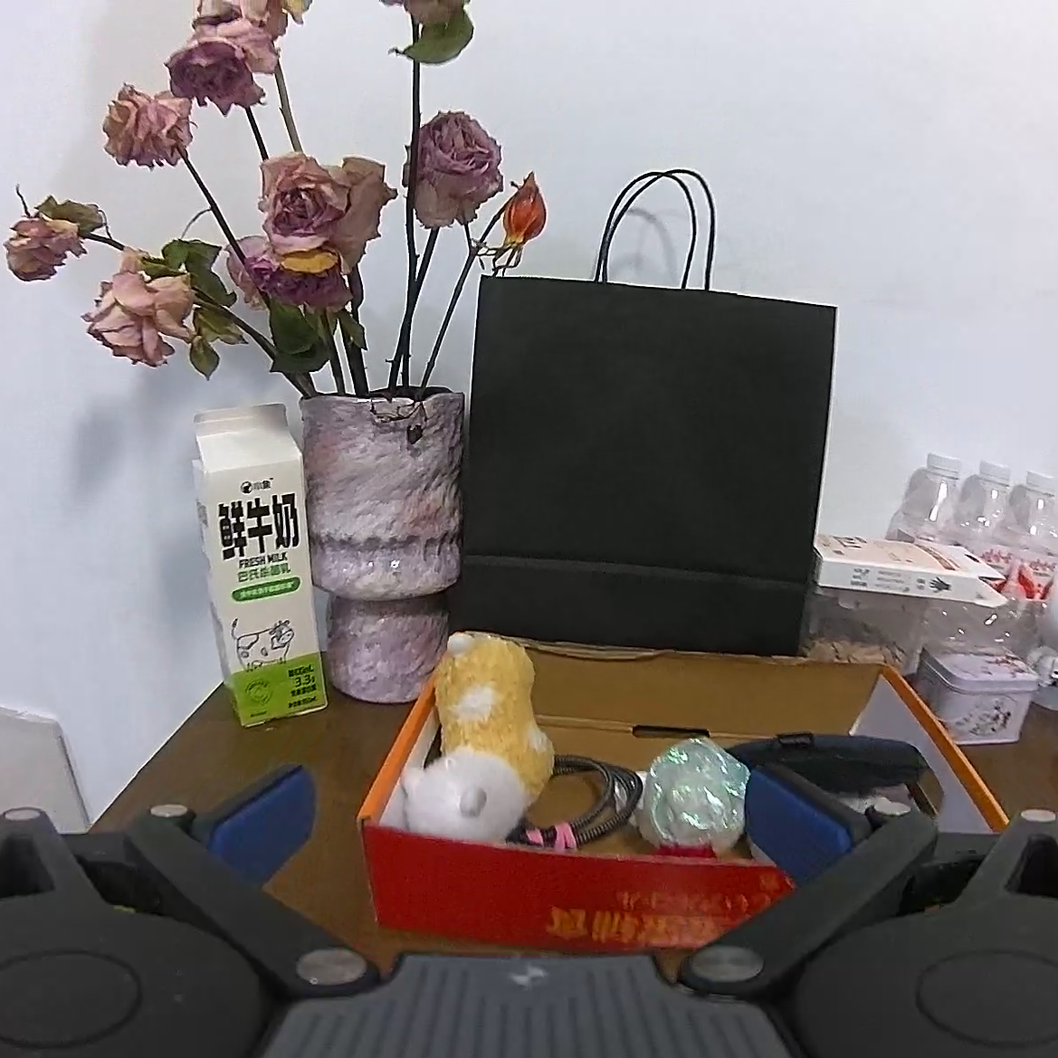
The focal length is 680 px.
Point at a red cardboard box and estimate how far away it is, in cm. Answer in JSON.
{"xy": [606, 704], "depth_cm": 49.9}
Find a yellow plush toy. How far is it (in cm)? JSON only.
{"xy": [496, 761], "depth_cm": 34.9}
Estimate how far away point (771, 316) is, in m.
0.41
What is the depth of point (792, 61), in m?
0.42
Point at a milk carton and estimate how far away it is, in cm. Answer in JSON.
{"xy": [250, 463], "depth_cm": 43.0}
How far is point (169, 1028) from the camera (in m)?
0.04
